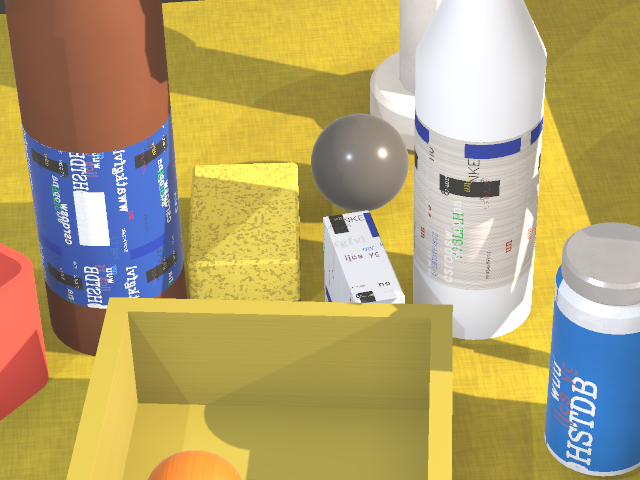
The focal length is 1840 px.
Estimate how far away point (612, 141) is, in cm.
132.0
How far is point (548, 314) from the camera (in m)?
1.169
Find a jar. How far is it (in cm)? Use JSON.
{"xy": [596, 352], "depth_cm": 99.1}
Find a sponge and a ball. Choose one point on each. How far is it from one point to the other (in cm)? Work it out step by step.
Sponge: pixel (244, 232), depth ≈ 117.7 cm
Ball: pixel (359, 162), depth ≈ 121.4 cm
Offset across the image ≈ 8.8 cm
Depth offset = 121.4 - 117.7 = 3.7 cm
Straight-line distance = √(offset across the image² + depth offset²) = √(8.8² + 3.7²) = 9.5 cm
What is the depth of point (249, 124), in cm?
134.7
